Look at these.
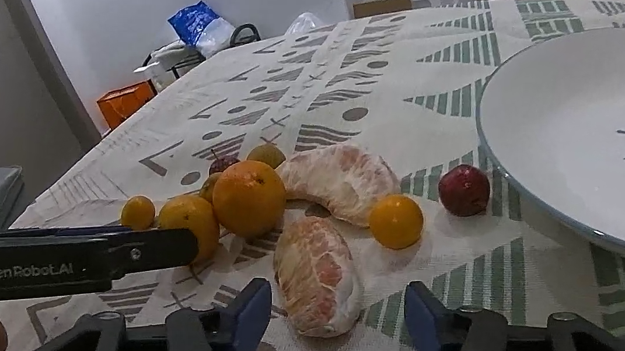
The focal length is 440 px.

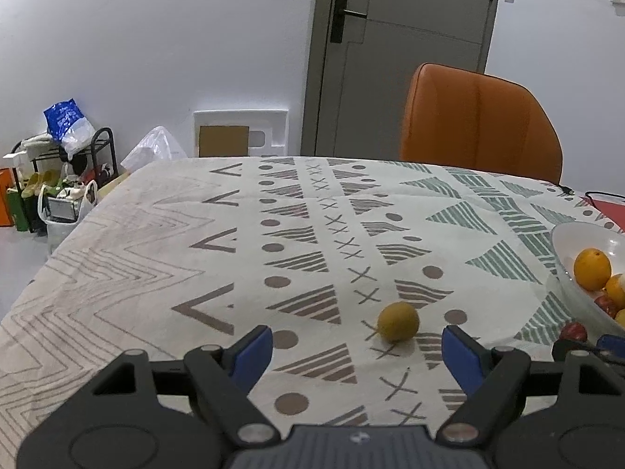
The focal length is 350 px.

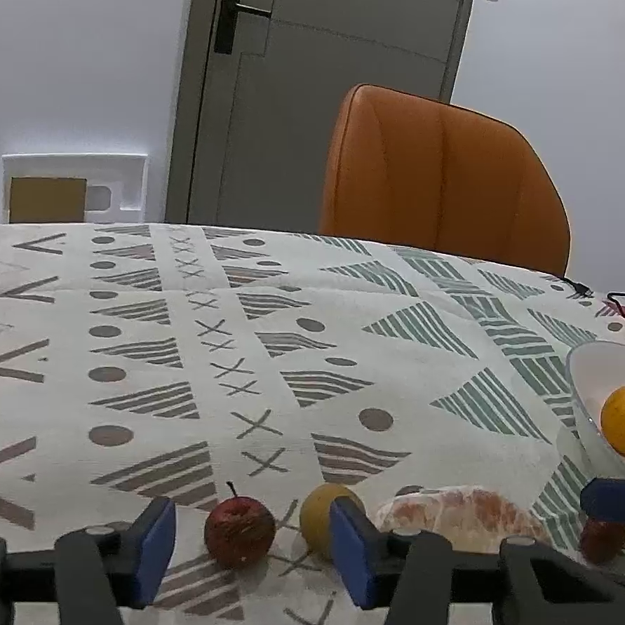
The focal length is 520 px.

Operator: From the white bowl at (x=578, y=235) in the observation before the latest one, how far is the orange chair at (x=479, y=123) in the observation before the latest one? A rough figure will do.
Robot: 548 mm.
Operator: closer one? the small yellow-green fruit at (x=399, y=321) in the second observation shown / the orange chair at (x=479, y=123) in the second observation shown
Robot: The small yellow-green fruit.
